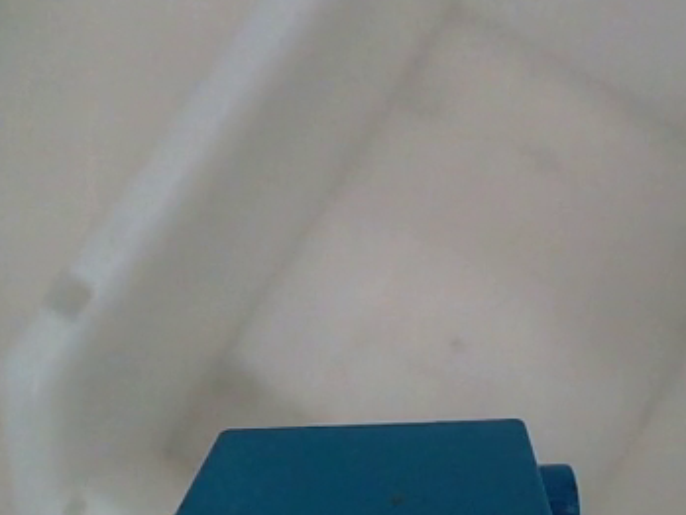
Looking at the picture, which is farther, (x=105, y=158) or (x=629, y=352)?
(x=105, y=158)

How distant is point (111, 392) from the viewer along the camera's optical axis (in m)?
0.152

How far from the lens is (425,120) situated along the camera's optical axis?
207 millimetres

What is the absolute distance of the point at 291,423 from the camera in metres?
0.196

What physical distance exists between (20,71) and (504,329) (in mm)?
156

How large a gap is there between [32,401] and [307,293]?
84 mm

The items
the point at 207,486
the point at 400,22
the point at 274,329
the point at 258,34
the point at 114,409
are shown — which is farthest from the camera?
the point at 274,329

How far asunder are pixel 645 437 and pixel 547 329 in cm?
3.5

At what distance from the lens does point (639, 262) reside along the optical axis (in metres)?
0.193

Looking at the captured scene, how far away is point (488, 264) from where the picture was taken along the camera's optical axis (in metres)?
0.198

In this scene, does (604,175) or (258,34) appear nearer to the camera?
(258,34)

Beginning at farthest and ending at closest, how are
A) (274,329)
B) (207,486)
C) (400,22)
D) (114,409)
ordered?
1. (274,329)
2. (400,22)
3. (114,409)
4. (207,486)

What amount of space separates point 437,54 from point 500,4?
0.022 meters

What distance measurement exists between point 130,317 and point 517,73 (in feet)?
0.402

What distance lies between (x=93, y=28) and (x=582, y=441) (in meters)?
0.177

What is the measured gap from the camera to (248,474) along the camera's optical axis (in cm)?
8.6

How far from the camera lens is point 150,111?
8.69 inches

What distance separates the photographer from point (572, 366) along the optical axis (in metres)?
0.190

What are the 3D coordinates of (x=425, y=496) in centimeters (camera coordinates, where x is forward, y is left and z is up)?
(7.9, -0.9, -2.5)

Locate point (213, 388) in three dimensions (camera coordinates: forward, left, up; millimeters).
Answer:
(200, 33, -34)

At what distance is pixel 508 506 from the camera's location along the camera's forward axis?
0.075 metres

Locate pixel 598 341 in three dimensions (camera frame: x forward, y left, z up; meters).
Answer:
(0.191, -0.064, -0.021)

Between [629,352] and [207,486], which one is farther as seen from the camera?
[629,352]
